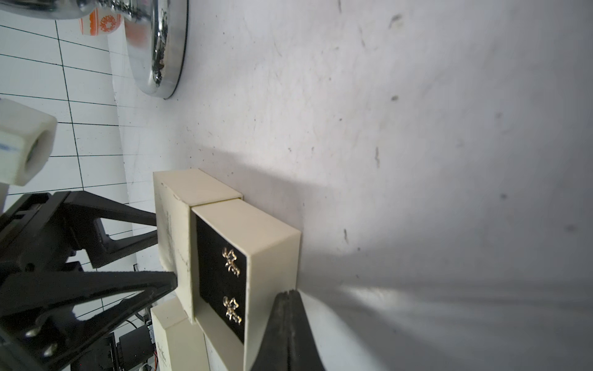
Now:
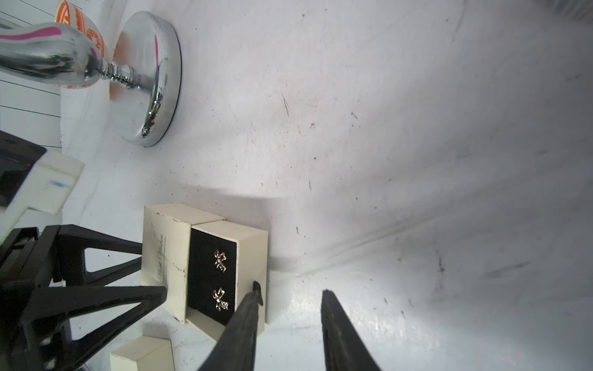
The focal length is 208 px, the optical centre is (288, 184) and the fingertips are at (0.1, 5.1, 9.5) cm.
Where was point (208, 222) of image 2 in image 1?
[215, 203]
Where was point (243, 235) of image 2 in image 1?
[257, 243]
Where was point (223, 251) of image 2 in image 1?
[232, 249]
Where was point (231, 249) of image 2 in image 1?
[241, 256]
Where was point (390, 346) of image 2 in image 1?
out of view
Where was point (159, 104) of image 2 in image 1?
[165, 37]
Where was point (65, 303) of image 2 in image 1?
[43, 295]
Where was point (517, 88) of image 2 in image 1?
out of view
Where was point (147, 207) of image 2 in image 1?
[156, 174]
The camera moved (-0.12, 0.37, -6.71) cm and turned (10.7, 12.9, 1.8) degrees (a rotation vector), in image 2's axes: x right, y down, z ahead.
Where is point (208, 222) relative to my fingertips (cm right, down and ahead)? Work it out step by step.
In image 1: (215, 203)
Lens distortion: small
With the camera's turn undone = (215, 203) rotated by (-10.7, -12.9, -1.8) degrees = (154, 252)
Parallax in x = 154 − 208 = -54 px
Pixels from centre = 154 − 288 = -134 px
Depth = (focal length × move right − pixels from centre × move ahead) ÷ parallax = (208 × (-0.12) − (-134) × (-6.71)) ÷ (-54) = (-24.96 − 899.14) ÷ (-54) = -924.1 ÷ (-54) = 17.1 cm
Right of the camera ≈ -6.6 cm
Down from the camera ≈ 2.9 cm
From the fingertips = (right, down, depth) − fingertips = (-6.6, 2.9, 17.1) − (0.1, 5.1, 9.5) = (-6.7, -2.2, 7.6) cm
If I closed now, would that point be between the fingertips? no
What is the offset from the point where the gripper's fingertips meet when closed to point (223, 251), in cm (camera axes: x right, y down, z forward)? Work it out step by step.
In image 1: (232, 249)
Lens distortion: small
With the camera's turn undone = (232, 249) rotated by (-10.7, -12.9, -1.8) degrees = (173, 307)
Parallax in y = 307 − 251 = 56 px
Pixels from centre = 307 − 184 = 123 px
Depth = (focal length × move down − pixels from centre × move ahead) ÷ parallax = (208 × 0.37 − 123 × (-6.71)) ÷ 56 = (76.96 − (-825.33)) ÷ 56 = 902.29 ÷ 56 = 16.1 cm
Right of the camera ≈ -5.0 cm
Down from the camera ≈ 4.8 cm
From the fingertips = (right, down, depth) − fingertips = (-5.0, 4.8, 16.1) − (0.1, 5.1, 9.5) = (-5.1, -0.3, 6.6) cm
If I closed now, would that point be between the fingertips? no
